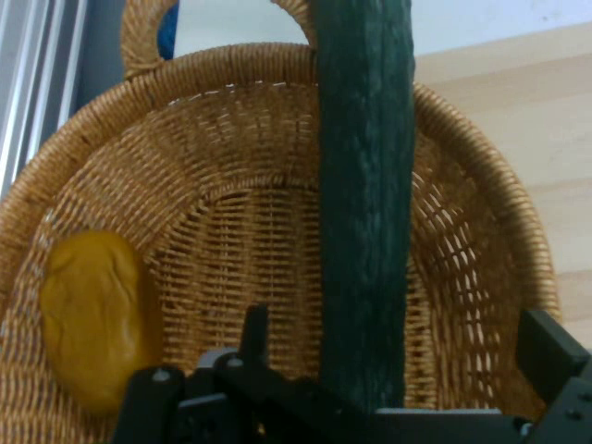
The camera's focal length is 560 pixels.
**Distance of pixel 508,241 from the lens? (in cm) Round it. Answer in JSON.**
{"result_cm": 24}

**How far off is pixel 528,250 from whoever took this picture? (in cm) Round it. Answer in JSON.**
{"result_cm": 23}

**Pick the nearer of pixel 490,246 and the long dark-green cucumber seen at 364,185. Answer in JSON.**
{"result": "long dark-green cucumber seen at 364,185"}

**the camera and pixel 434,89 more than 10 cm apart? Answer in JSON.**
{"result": true}

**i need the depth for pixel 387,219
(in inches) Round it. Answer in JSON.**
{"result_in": 8}

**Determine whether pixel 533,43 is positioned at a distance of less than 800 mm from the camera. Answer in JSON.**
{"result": true}

